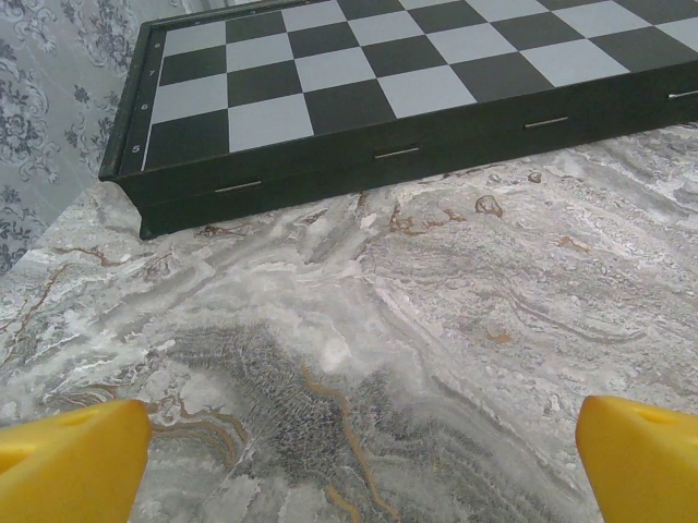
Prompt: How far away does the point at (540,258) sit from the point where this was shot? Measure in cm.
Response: 19 cm.

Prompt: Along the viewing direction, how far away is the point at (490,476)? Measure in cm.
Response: 14 cm.

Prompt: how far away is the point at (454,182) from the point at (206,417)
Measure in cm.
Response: 16 cm.

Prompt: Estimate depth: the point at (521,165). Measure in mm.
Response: 233 mm.

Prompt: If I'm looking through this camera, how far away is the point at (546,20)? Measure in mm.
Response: 253 mm.

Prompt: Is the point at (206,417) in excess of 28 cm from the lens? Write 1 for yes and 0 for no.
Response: 0

